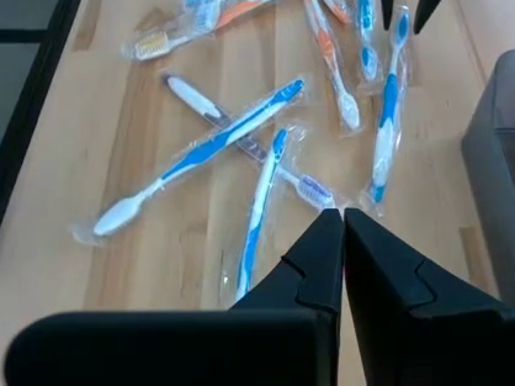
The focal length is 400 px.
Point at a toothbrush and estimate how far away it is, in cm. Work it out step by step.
Location: (123, 211)
Endpoints: (94, 233), (303, 80)
Apparent size = √((303 - 94)² + (233 - 80)²) = 259 px
True size ≈ 18.7 cm
Depth = focal length × true size / apparent size = 400 × 18.7 / 259 = 28.9 cm
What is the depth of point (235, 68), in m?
0.347
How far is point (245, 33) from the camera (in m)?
0.367
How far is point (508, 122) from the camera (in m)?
0.327
